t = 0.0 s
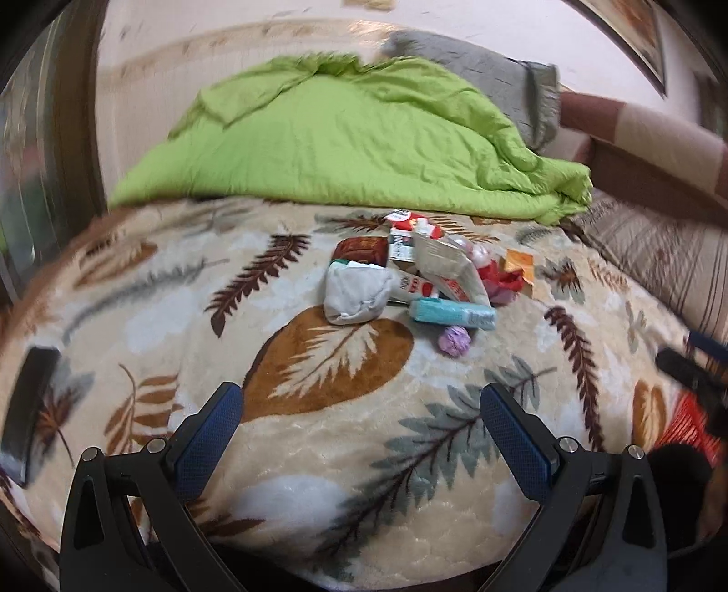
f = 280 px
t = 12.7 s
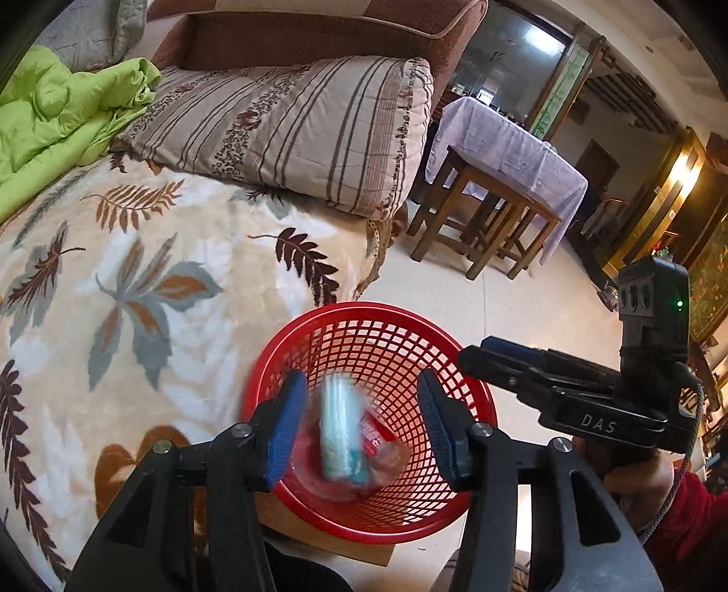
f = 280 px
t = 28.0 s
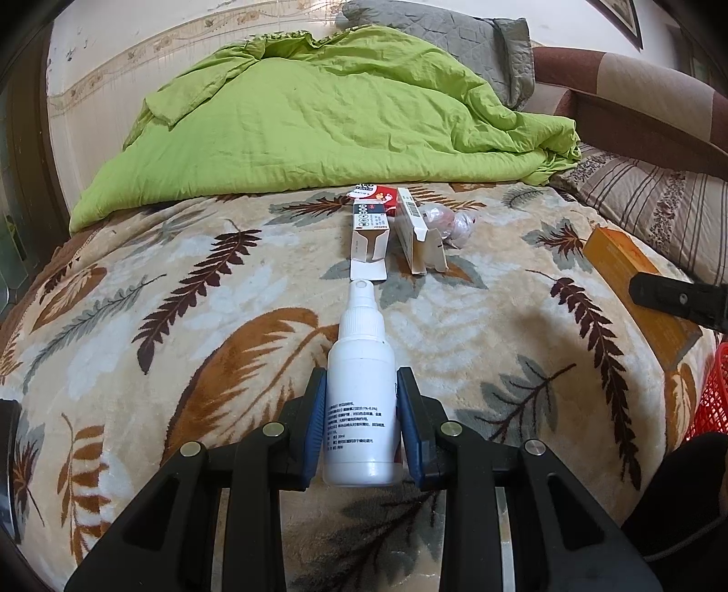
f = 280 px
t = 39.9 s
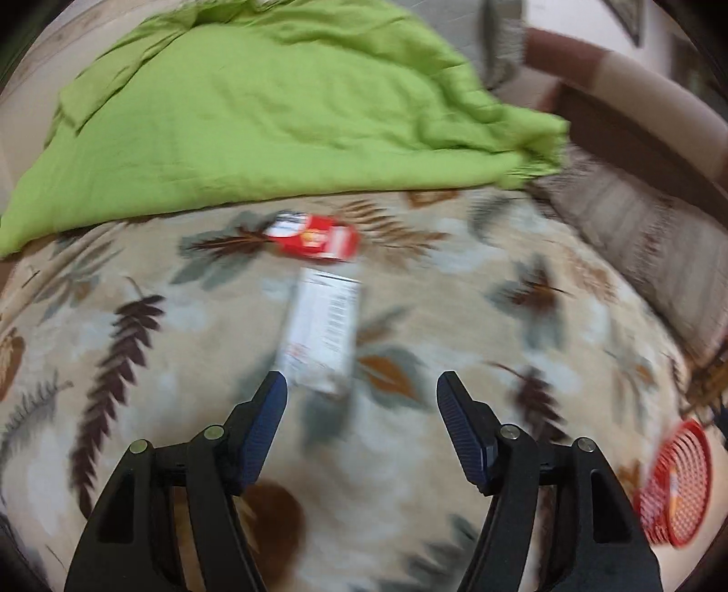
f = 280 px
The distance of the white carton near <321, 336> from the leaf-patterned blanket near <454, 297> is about 15.0 centimeters.
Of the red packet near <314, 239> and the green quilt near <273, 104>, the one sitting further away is the green quilt.
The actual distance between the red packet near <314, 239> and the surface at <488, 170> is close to 39.2 centimeters.
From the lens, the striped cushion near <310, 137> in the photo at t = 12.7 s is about 33.9 centimeters away.
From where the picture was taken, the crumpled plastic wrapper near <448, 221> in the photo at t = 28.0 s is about 28.2 centimeters away.
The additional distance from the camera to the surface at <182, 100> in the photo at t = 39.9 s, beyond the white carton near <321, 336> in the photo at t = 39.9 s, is 6.0 centimeters.
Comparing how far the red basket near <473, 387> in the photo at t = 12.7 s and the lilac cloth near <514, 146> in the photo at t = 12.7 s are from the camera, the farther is the lilac cloth.
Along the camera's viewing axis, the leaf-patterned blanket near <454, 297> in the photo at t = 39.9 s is 28.7 centimeters out.
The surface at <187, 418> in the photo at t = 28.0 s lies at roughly 13.4 centimeters from the camera.
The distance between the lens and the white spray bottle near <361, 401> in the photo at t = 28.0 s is 9.6 centimeters.
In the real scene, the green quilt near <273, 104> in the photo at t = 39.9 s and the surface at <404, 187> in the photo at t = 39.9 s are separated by 26.0 centimeters, point to point.
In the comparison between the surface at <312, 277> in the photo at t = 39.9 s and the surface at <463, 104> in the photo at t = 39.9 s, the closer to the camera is the surface at <312, 277> in the photo at t = 39.9 s.
